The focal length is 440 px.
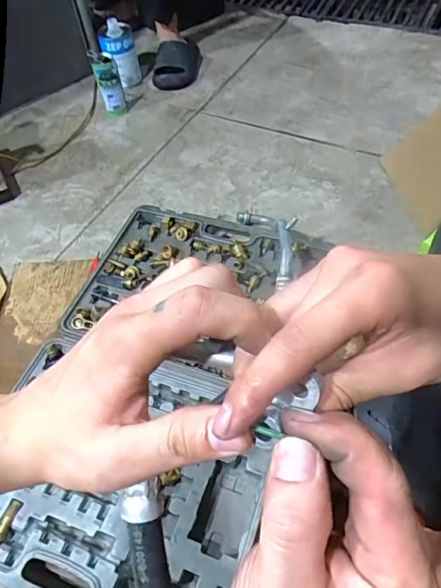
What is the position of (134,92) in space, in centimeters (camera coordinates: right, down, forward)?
(-27.5, -64.6, 141.2)

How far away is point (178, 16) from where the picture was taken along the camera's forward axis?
1.544 m

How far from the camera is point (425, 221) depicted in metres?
0.845

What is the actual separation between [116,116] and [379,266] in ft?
4.349

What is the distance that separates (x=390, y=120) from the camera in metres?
1.180

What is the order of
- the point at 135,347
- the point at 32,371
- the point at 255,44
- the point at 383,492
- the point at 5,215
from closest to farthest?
the point at 383,492 < the point at 135,347 < the point at 32,371 < the point at 5,215 < the point at 255,44

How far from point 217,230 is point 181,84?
2.282 ft

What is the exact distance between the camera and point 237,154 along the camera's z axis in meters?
1.147

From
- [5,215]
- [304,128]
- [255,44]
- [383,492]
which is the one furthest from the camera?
[255,44]

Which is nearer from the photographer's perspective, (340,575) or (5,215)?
(340,575)

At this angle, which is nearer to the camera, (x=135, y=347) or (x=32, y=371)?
(x=135, y=347)

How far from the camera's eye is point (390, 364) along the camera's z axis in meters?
0.185

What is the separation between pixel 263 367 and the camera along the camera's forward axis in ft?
0.521

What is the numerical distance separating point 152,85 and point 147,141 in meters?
0.308

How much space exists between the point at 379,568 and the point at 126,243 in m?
0.833

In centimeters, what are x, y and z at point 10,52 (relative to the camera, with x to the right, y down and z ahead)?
(-61.8, -71.2, 129.7)

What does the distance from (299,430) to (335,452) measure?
0.015 m

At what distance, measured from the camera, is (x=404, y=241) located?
92.7 centimetres

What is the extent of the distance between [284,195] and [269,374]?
0.932m

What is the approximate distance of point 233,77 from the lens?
4.617 ft

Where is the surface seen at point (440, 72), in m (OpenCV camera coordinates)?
(0.650, -0.655, 1.300)

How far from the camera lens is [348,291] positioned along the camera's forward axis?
16.5 cm

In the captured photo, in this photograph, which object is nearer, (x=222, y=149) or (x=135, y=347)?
(x=135, y=347)
